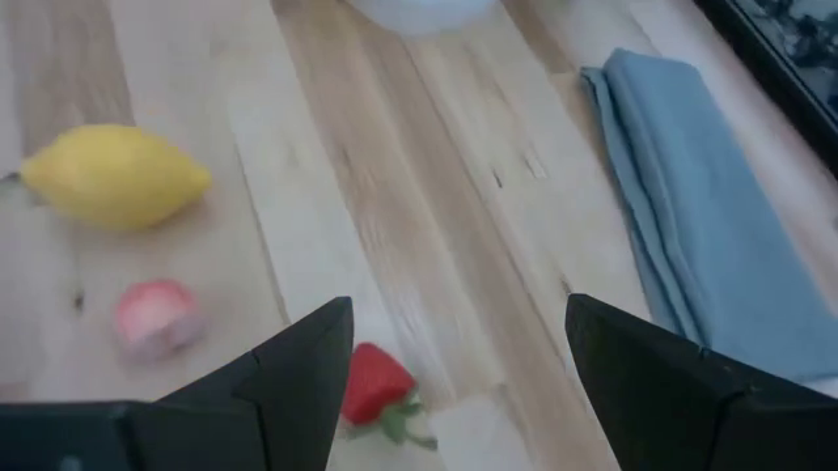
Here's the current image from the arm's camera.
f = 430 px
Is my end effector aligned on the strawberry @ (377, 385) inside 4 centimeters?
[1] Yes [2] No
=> [2] No
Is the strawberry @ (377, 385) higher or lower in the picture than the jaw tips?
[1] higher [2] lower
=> [2] lower
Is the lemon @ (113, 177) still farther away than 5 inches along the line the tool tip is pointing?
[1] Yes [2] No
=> [2] No
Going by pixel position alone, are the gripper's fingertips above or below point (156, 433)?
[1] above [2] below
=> [1] above
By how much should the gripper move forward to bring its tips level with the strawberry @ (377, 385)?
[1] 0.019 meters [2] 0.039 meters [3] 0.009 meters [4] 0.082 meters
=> [2] 0.039 meters
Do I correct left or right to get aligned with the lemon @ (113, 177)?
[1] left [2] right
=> [1] left
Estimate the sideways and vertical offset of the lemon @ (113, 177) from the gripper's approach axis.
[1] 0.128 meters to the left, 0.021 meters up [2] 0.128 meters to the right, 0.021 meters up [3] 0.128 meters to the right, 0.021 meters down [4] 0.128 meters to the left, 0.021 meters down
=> [1] 0.128 meters to the left, 0.021 meters up
